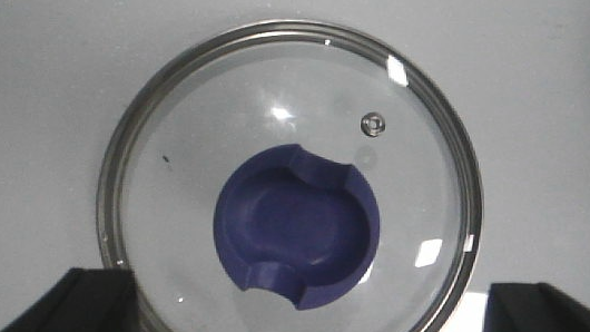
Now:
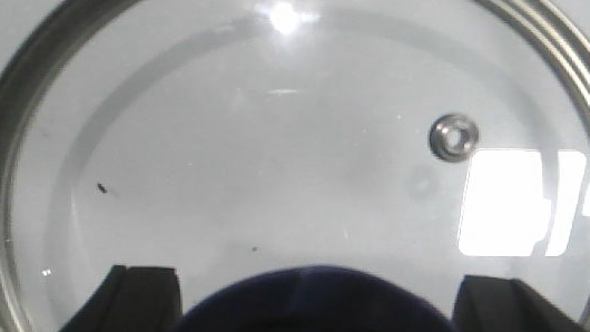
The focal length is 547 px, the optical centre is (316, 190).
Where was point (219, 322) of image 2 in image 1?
[256, 178]
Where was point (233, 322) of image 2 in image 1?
[262, 179]
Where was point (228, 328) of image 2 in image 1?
[260, 181]
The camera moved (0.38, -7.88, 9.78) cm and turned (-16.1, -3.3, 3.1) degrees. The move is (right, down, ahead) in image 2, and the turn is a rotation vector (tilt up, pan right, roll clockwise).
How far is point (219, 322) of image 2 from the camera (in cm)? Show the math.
In image 1: (256, 178)
Lens distortion: small
With the camera's turn undone = (256, 178) rotated by (16.1, 3.3, -3.1) degrees = (281, 22)
Shift in y = 22 - 322 = -300 px
Pixels from centre = 22 - 190 = -168 px
Depth = (focal length · move down - pixels from centre · move ahead) / shift = (547 · (-7.88) - (-168) · 9.78) / (-300) = (-4310.36 - (-1643.04)) / (-300) = -2667.32 / (-300) = 8.9 cm
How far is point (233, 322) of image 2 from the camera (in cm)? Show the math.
In image 1: (262, 179)
Lens distortion: small
With the camera's turn undone = (262, 179) rotated by (16.1, 3.3, -3.1) degrees = (287, 23)
Shift in y = 23 - 322 = -299 px
Pixels from centre = 23 - 190 = -167 px
Depth = (focal length · move down - pixels from centre · move ahead) / shift = (547 · (-7.88) - (-167) · 9.78) / (-299) = (-4310.36 - (-1633.26)) / (-299) = -2677.1 / (-299) = 9.0 cm
